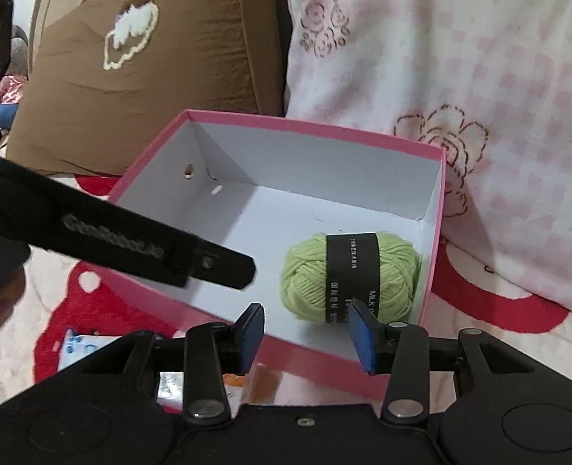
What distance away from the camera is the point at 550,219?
242 millimetres

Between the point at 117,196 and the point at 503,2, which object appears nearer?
the point at 503,2

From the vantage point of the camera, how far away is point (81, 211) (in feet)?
0.27

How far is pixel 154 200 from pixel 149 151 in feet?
0.18

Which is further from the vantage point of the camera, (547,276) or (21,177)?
(547,276)

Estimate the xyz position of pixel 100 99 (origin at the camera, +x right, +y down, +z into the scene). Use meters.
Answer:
(-0.281, -0.198, 0.425)

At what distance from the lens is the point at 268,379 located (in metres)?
0.28

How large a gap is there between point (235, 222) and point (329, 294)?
0.569ft

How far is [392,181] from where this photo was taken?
0.33 metres

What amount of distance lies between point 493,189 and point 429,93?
10.8cm

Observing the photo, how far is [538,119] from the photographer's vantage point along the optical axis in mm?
222

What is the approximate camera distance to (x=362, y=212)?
1.238 ft

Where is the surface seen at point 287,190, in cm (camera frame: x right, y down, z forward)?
(0.1, -5.1, 40.9)

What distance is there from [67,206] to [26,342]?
1.277 feet

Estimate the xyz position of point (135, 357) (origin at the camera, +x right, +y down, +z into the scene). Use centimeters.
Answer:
(-3.9, 3.1, 7.6)

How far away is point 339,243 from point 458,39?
0.693 ft

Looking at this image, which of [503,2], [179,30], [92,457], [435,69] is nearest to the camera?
[92,457]

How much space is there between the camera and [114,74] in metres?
0.41

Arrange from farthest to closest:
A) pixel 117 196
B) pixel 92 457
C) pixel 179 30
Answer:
pixel 179 30
pixel 117 196
pixel 92 457

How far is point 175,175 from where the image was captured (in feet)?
1.24

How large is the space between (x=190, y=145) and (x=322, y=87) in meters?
0.17

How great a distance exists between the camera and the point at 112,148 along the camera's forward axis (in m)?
0.45

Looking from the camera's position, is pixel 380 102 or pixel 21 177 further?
pixel 380 102
